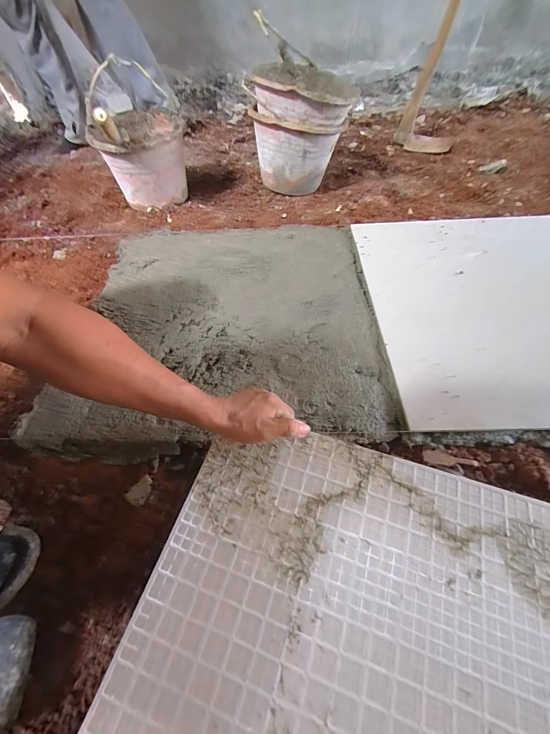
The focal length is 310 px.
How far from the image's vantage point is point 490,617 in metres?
0.296

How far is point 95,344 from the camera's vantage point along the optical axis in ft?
0.972

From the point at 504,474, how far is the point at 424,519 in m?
0.174

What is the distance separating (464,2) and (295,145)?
130.6 centimetres

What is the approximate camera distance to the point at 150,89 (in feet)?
3.761

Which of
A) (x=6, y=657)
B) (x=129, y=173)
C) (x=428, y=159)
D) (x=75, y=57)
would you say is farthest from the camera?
(x=75, y=57)

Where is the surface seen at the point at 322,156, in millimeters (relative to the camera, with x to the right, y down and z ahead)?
(143, -634, 922)

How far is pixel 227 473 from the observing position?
1.249ft

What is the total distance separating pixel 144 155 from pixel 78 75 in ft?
4.256

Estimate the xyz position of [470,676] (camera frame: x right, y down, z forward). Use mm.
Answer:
(175, 277, 275)

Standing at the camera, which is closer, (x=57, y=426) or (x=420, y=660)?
(x=420, y=660)

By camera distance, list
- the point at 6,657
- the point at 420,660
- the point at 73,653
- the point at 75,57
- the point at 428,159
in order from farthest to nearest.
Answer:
1. the point at 75,57
2. the point at 428,159
3. the point at 73,653
4. the point at 6,657
5. the point at 420,660

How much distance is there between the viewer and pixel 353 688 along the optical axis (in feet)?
0.896

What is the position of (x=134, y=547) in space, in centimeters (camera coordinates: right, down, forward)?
(-18.6, 23.9, 40.5)

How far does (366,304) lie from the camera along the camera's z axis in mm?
642

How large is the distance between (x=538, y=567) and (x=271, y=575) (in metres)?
0.273

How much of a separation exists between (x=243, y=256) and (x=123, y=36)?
3.227 feet

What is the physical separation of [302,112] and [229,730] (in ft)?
3.580

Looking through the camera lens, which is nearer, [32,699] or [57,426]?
[32,699]

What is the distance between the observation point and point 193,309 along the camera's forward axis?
2.137ft

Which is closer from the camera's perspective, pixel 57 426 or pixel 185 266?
pixel 57 426

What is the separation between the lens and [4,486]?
45.6cm

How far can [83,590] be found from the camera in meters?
0.391
